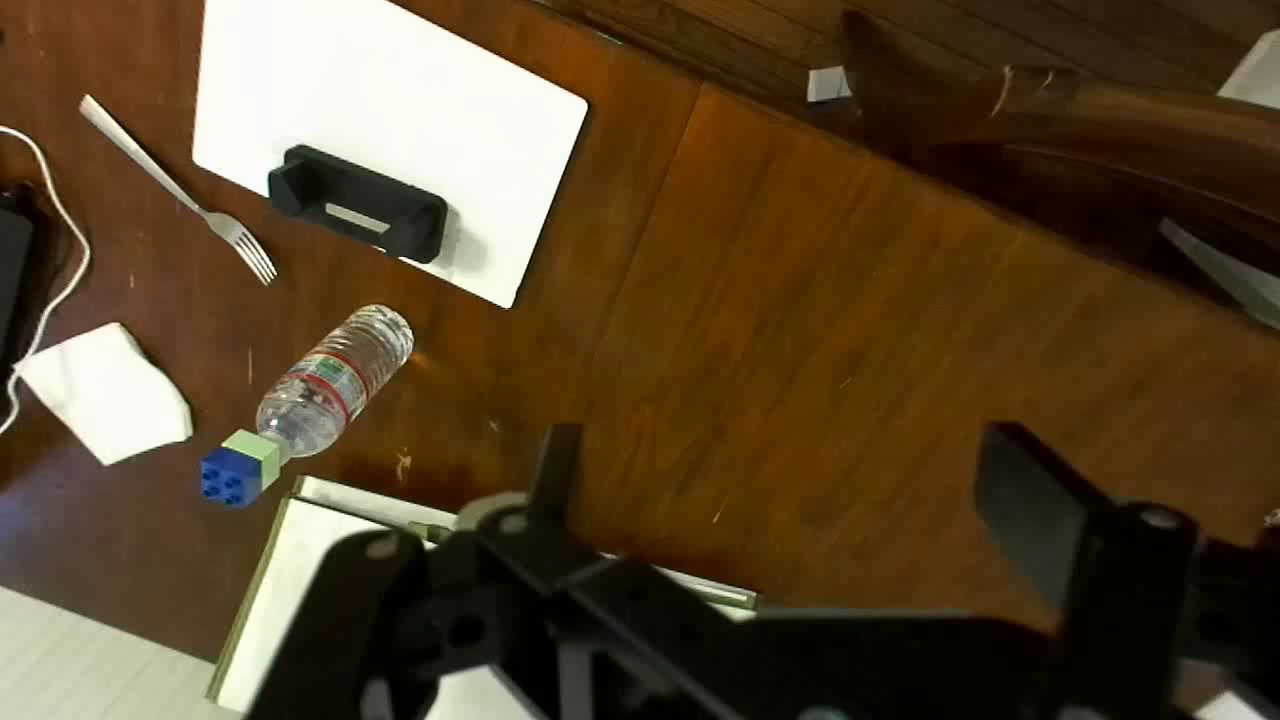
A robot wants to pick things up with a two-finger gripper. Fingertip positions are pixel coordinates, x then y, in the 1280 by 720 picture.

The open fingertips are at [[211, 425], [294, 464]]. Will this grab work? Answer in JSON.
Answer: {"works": true}

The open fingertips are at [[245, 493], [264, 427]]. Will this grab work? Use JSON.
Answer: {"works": true}

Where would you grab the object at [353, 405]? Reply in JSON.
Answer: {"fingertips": [[195, 421], [309, 482]]}

